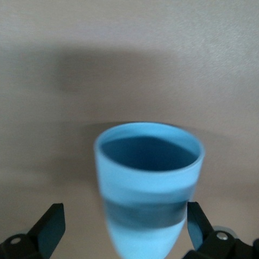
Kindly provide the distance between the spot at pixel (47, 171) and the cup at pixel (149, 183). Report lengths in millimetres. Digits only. 114
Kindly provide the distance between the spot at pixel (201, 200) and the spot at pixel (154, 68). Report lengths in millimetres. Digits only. 133
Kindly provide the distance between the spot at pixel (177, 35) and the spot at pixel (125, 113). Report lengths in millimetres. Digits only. 72
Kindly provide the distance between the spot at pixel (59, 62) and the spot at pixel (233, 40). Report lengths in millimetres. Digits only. 134
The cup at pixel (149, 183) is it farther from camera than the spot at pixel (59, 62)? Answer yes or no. No.
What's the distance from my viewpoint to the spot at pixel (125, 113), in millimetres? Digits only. 176
